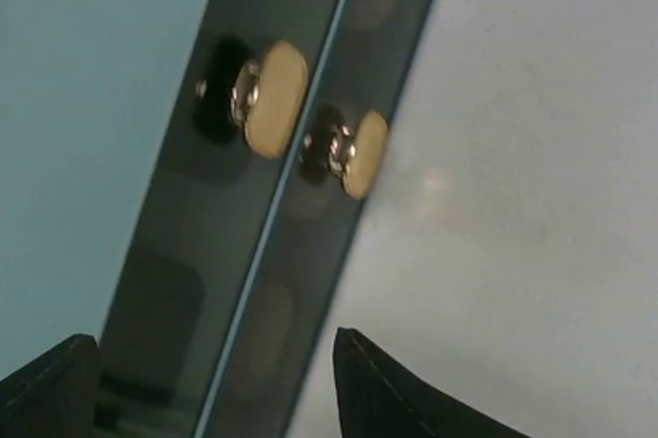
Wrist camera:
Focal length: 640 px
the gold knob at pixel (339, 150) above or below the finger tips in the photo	above
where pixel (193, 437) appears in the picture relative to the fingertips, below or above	below
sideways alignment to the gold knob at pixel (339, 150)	52 mm right
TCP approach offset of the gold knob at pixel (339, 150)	143 mm
